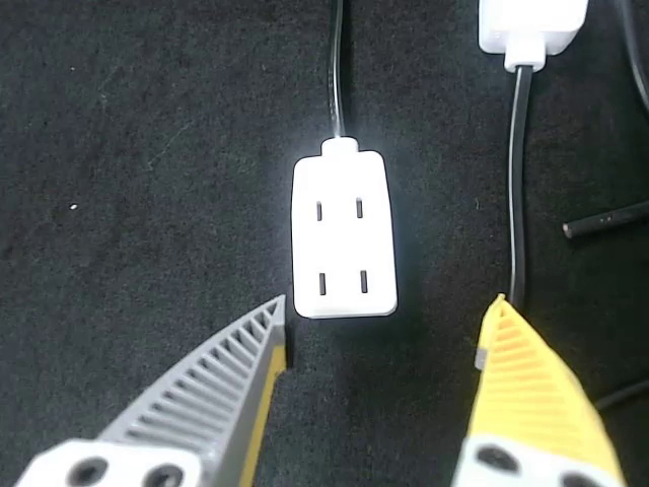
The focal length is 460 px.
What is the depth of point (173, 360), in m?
0.152
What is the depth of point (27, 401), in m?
0.157
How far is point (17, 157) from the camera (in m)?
0.171
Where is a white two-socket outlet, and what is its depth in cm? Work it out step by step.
Position in the image: (341, 215)
Endpoints: (338, 138), (346, 315)
Size in the image = sqrt((346 - 338)^2 + (315 - 138)^2) = 177 px
Physical size ≈ 5.6 cm
Depth = focal length * physical size / size in the image = 460 * 5.6 / 177 = 14.6 cm
